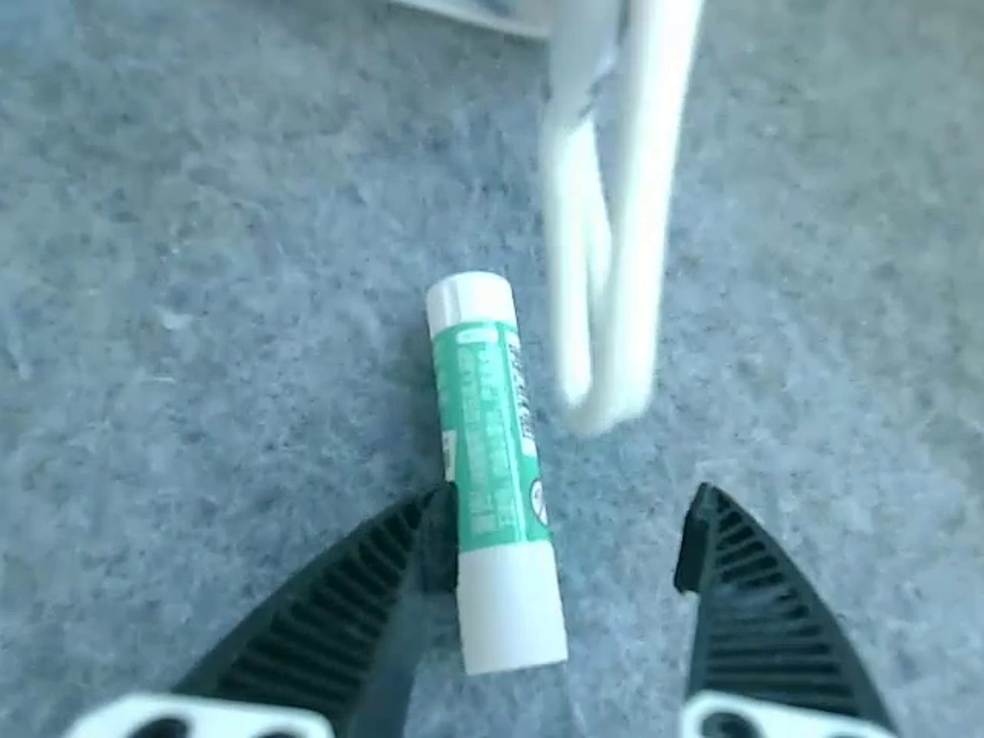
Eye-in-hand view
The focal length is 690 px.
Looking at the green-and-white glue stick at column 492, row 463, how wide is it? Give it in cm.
About 1.9 cm across.
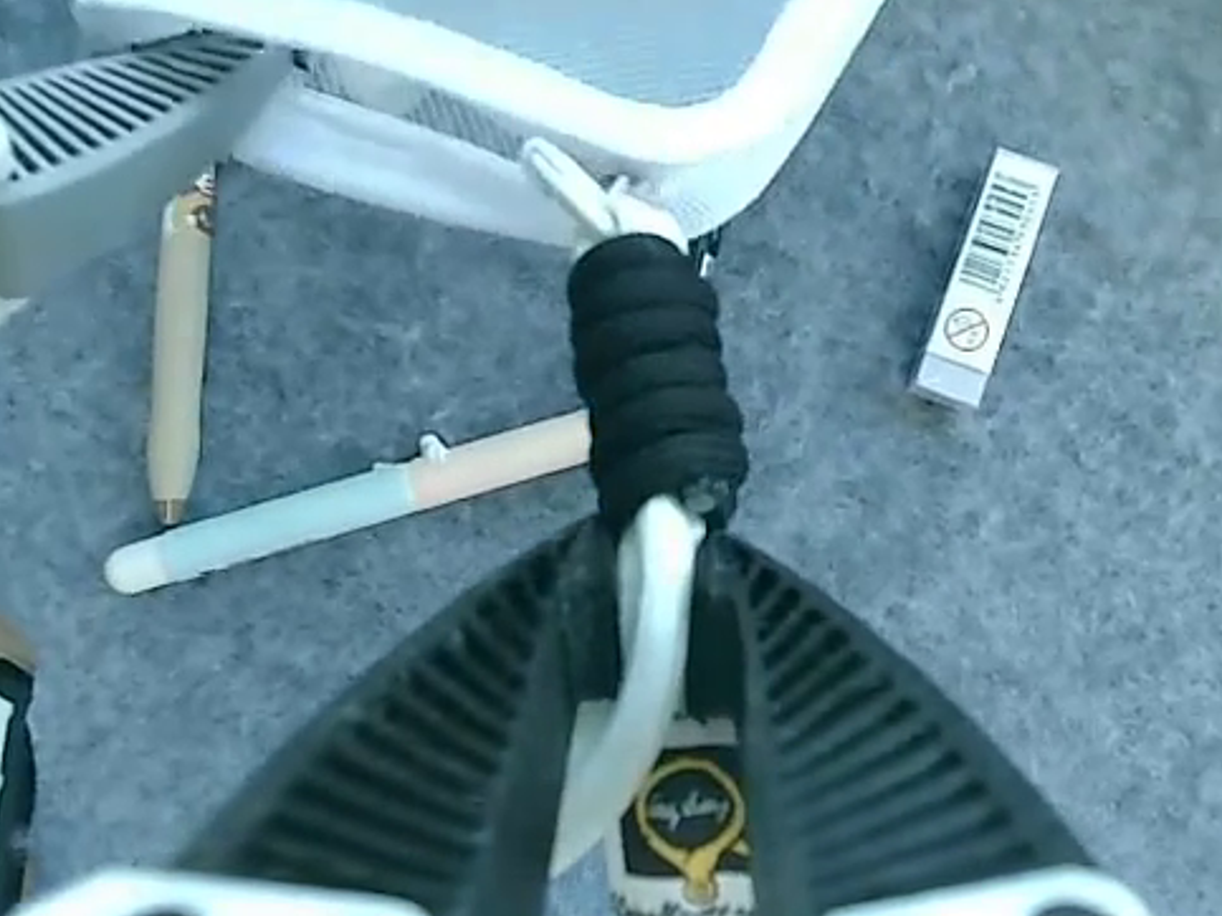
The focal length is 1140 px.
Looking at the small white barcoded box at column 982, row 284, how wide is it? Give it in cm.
About 1.6 cm across.
